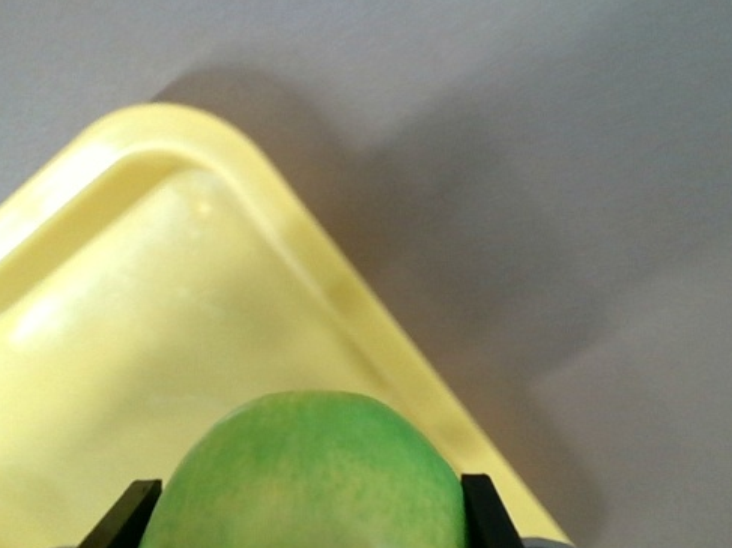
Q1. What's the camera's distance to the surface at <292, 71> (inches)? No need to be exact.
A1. Approximately 7 in.

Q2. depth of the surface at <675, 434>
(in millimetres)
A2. The depth is 237 mm.

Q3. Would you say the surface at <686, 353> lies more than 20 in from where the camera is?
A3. no

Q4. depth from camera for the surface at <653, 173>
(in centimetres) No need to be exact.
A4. It's roughly 19 cm from the lens.

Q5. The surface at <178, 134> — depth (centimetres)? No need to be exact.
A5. 15 cm, roughly.

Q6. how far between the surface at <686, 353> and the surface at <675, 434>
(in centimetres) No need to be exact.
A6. Looks like 4 cm.

